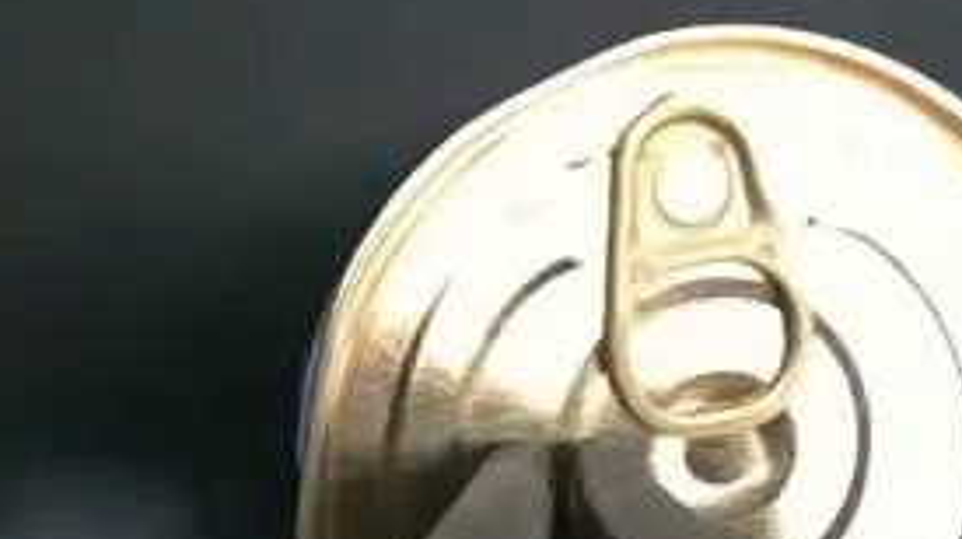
**Question:** As the frame is displayed, does the gold pull-tab lid at column 694, row 218 sit down or up from the gold-lidded tin at column 928, row 495?
Options: down | up
**Answer:** up

**Question:** So in this shot, is the gold-lidded tin at column 928, row 495 right or left of the gold pull-tab lid at column 694, row 218?
Options: right | left
**Answer:** right

**Question:** Is the gold pull-tab lid at column 694, row 218 too wide to fit in the gripper, which opens to 3.2cm?
Options: Yes | No
**Answer:** No

